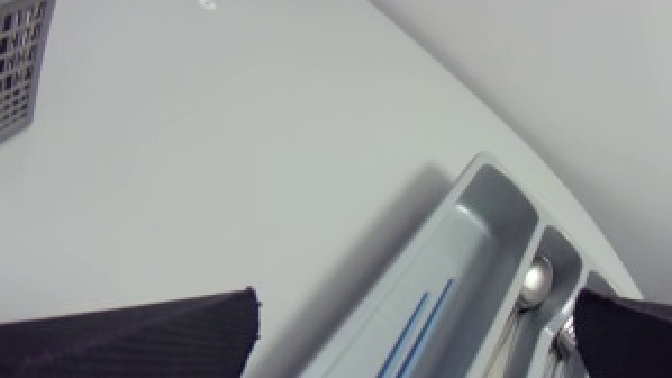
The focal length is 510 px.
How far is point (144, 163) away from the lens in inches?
13.16

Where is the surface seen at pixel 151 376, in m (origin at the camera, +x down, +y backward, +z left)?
(0.030, -0.074, 0.030)

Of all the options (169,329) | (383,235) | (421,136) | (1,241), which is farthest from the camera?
(421,136)

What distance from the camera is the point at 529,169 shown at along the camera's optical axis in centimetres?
63.0

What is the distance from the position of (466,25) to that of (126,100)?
469 mm

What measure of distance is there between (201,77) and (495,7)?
40.8cm

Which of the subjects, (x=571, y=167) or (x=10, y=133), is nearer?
(x=10, y=133)

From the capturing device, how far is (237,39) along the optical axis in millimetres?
468

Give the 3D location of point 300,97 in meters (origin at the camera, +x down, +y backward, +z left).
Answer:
(-0.083, -0.467, 0.034)

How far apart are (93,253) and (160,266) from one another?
4.3 centimetres

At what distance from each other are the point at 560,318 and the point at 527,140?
34.7 cm

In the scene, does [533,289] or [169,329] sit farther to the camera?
[533,289]

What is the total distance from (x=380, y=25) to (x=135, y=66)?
367 millimetres

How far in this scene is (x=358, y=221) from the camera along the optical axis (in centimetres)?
41.0

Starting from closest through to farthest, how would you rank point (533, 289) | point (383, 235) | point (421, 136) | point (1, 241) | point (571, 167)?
point (1, 241) < point (383, 235) < point (533, 289) < point (421, 136) < point (571, 167)

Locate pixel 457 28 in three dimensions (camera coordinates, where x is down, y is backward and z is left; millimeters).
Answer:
(-219, -657, -161)

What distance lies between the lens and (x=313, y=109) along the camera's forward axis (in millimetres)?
468

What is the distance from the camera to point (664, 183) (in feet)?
2.057

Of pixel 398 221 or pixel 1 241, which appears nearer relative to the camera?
pixel 1 241

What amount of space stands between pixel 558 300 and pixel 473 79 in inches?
14.32

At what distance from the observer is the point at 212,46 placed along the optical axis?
443 millimetres

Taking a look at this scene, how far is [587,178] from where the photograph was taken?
0.682 meters

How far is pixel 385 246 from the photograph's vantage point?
40.9 centimetres
